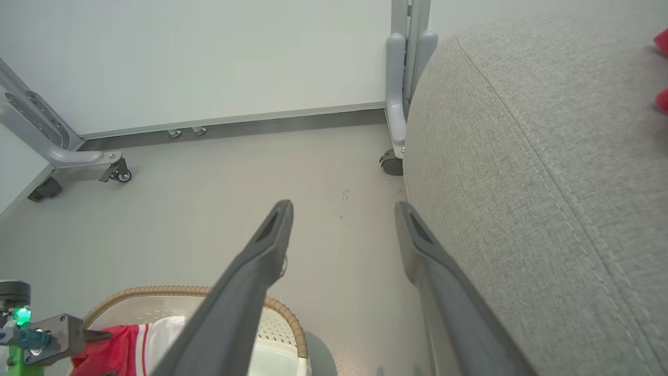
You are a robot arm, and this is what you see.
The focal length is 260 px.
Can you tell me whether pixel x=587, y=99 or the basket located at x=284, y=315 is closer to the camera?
pixel x=587, y=99
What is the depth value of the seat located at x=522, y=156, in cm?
16.6 centimetres
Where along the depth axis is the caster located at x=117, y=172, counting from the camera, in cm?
67.5 centimetres
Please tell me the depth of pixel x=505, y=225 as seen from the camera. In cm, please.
16.1 centimetres
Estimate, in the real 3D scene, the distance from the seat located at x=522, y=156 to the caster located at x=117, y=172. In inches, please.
34.3 inches
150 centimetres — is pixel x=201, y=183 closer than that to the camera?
yes
